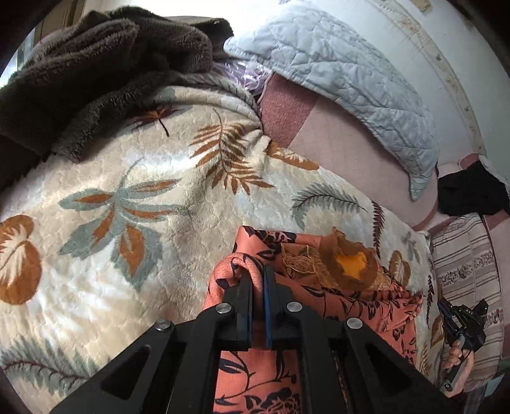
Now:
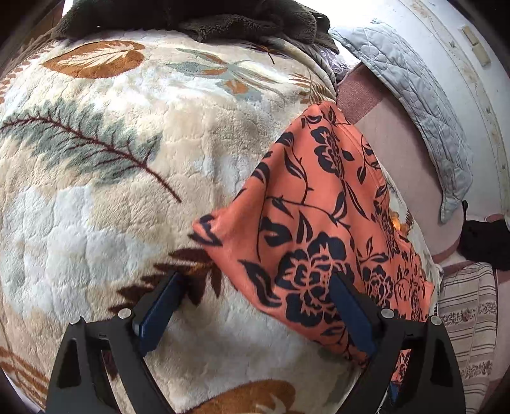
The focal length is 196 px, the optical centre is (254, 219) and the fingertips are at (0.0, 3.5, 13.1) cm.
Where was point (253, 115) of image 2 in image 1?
[161, 295]
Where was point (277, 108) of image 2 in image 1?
[184, 237]
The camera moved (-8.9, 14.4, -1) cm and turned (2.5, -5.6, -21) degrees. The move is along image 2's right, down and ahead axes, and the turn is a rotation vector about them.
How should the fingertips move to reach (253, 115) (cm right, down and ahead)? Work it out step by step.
Match in image 1: (161, 295)
Lens distortion: too large to triangulate
Depth by eye ≈ 17.2 cm
Right of the camera ≈ -0.1 cm
Down from the camera ≈ -10.1 cm
From the fingertips = (right, down, depth) − fingertips = (-0.1, -10.1, 17.2) − (0.0, 3.5, 13.1) = (-0.1, -13.6, 4.1) cm
Would the fingertips close on that exact spot? no
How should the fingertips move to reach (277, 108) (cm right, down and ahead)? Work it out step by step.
Match in image 1: (184, 237)
Lens distortion: too large to triangulate
Depth by eye ≈ 21.8 cm
Right of the camera ≈ 3.0 cm
Down from the camera ≈ -14.0 cm
From the fingertips = (right, down, depth) − fingertips = (3.0, -14.0, 21.8) − (0.0, 3.5, 13.1) = (3.0, -17.5, 8.7) cm
Would the fingertips close on that exact spot? no
